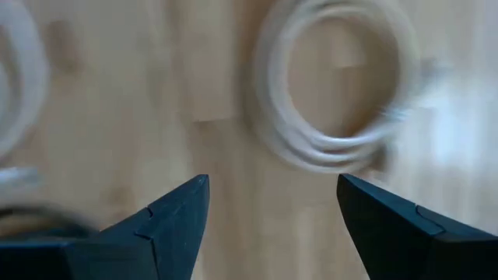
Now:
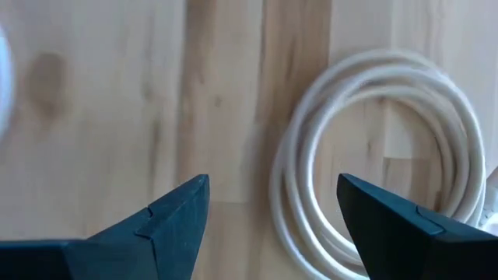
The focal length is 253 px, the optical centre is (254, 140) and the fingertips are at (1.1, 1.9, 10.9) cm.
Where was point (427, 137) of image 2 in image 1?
[371, 46]
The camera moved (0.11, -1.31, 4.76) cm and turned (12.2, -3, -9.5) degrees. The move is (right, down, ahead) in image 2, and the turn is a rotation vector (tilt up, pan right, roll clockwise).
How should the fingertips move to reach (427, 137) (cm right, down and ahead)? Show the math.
Same point in image 1: (371, 46)
Lens distortion: small
Without the rotation = (371, 46) rotated by (-12.2, 3, 9.5) degrees = (391, 123)
Parallax in x = 391 - 427 = -36 px
Pixels from centre = 391 - 254 = 137 px
Depth = (focal length * move right - pixels from centre * move ahead) / parallax = (253 * 0.11 - 137 * 4.76) / (-36) = (27.83 - 652.12) / (-36) = -624.29 / (-36) = 17.3 cm
Right of the camera ~ 12.0 cm
Down from the camera ~ -0.2 cm
From the fingertips = (right, down, depth) - fingertips = (12.0, -0.2, 17.3) - (1.1, 1.9, 10.9) = (10.9, -2.1, 6.4) cm
Between the fingers? no
